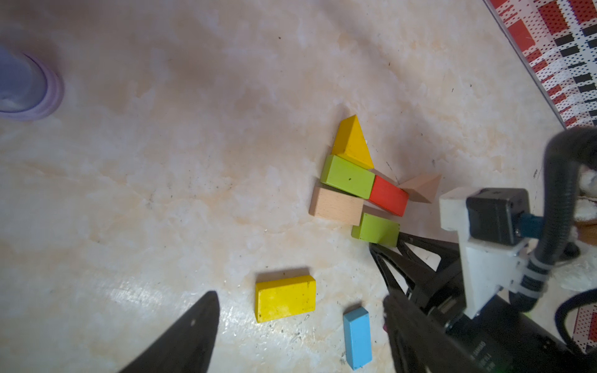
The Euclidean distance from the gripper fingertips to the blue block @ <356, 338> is 7.7 in.
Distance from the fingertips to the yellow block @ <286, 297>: 4.8 in.
